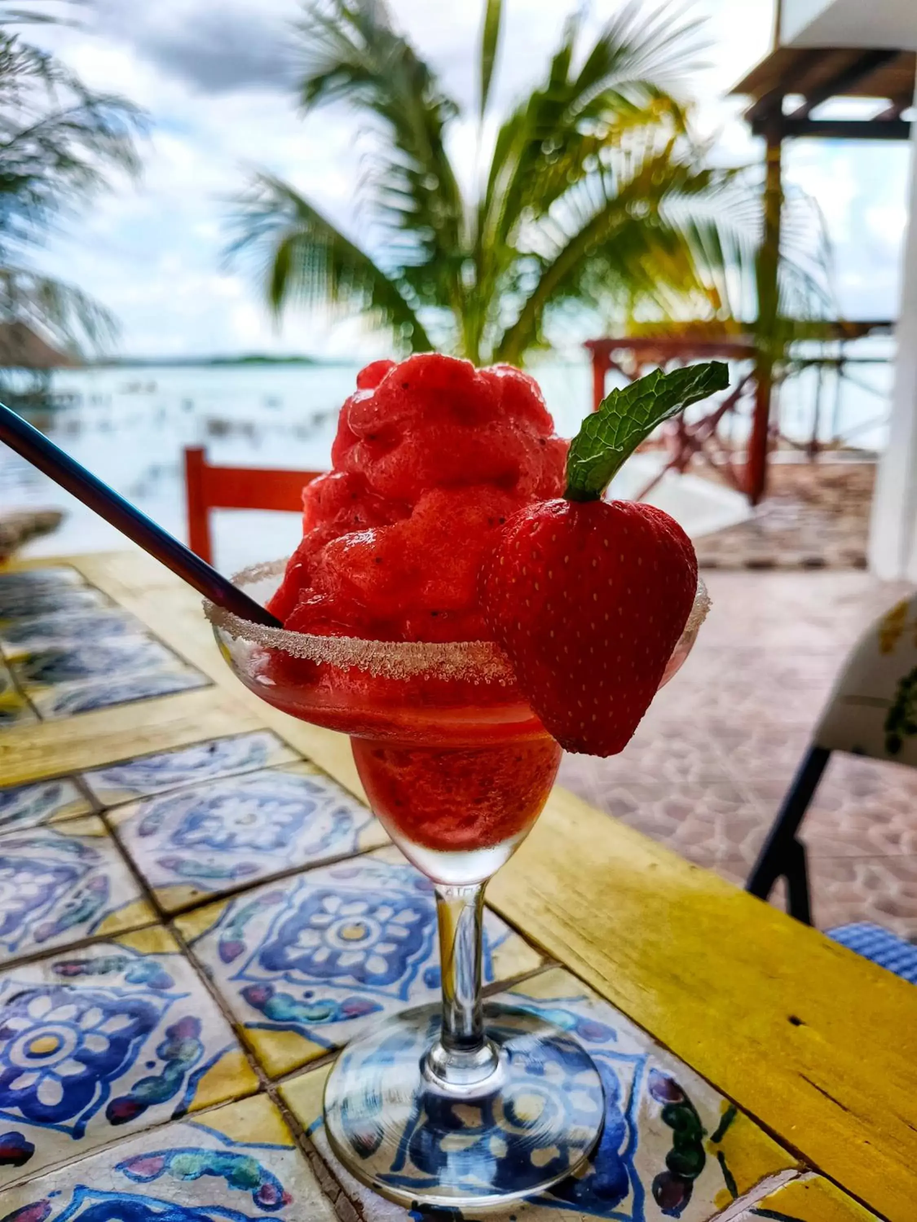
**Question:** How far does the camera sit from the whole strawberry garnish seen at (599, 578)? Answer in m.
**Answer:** 0.271

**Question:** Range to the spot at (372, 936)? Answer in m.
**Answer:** 0.416

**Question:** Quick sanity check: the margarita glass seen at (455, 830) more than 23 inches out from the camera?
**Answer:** No

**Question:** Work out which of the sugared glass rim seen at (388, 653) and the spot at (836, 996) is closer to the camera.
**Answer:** sugared glass rim seen at (388, 653)

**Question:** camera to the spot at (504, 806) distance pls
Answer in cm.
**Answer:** 34.5

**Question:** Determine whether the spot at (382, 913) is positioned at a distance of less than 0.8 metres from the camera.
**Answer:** Yes

